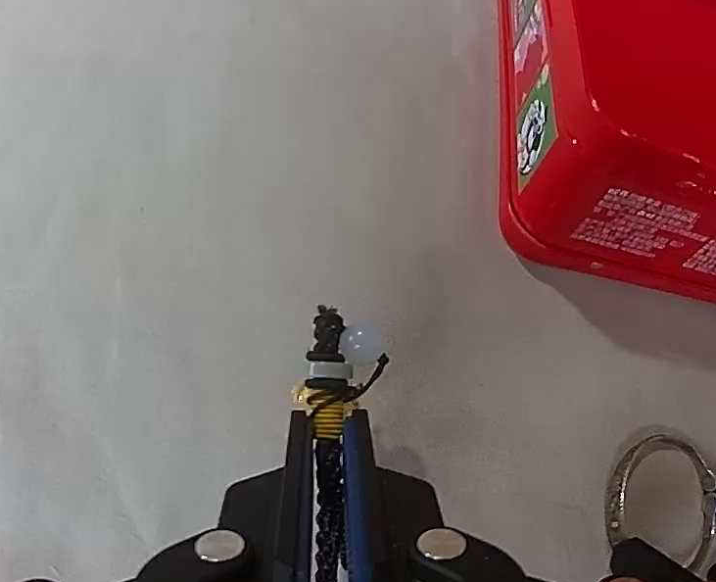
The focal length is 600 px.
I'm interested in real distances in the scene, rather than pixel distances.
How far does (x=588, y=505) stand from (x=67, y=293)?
17.2 centimetres

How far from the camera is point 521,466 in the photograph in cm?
16.8

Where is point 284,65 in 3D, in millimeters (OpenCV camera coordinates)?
(-27, -85, 213)

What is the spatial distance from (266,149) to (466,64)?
0.302 ft

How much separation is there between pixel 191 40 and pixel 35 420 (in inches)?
5.95

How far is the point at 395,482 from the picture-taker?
9.7cm

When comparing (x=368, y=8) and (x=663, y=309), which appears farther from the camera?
(x=368, y=8)

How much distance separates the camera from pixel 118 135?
7.53 inches

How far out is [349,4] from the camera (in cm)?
23.2

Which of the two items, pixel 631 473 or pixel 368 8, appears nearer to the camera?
pixel 631 473

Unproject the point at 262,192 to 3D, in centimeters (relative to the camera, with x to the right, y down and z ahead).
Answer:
(-3.1, -3.2, 19.1)

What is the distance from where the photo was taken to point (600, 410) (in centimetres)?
17.9

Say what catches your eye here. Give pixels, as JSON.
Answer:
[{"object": "black braided cord necklace", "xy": [327, 548]}]

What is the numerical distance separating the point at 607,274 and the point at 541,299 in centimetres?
2.8

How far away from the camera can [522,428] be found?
0.567 ft

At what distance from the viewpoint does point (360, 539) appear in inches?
3.16

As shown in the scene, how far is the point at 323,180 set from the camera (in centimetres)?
19.6

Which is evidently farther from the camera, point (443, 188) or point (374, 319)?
point (443, 188)
